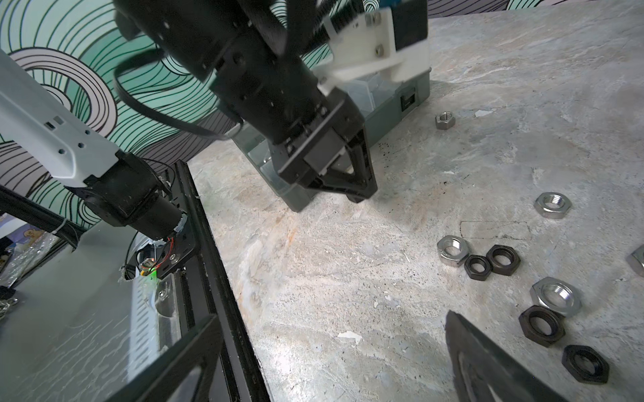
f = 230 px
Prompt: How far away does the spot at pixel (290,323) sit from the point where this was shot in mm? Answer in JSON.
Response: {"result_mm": 233}

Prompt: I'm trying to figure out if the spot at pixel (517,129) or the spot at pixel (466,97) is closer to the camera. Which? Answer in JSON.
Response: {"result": "spot at pixel (517,129)"}

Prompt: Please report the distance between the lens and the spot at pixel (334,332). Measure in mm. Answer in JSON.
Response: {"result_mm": 212}

